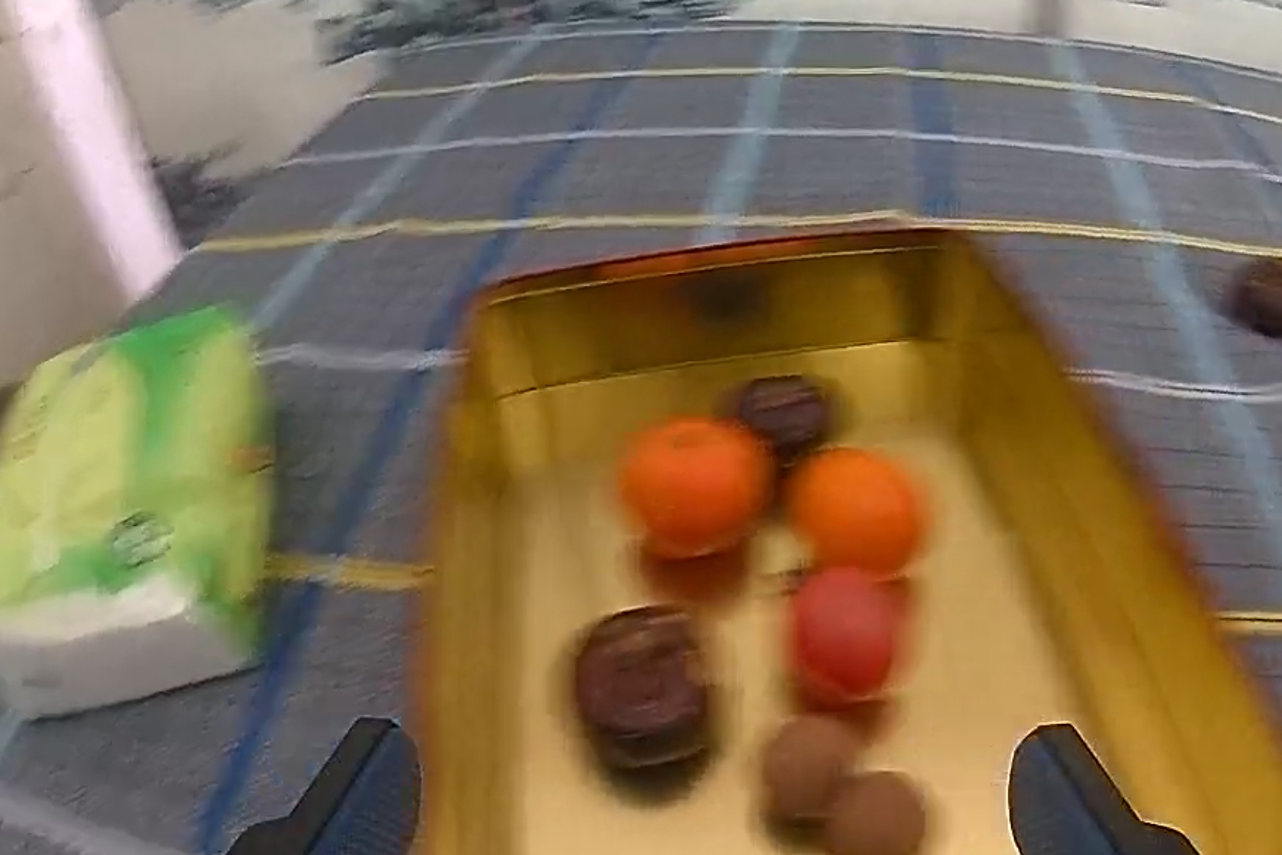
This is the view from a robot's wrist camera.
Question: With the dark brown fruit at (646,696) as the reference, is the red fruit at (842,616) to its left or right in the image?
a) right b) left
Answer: a

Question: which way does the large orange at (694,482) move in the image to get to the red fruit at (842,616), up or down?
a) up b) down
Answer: b

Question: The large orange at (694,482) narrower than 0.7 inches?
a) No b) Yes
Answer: a

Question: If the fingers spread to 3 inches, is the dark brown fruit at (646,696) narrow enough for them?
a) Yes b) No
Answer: a

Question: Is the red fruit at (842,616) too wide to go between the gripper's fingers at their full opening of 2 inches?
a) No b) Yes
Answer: a

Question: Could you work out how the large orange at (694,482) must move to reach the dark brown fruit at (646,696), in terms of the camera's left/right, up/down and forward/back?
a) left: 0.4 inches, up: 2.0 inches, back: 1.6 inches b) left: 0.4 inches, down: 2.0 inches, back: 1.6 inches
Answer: b

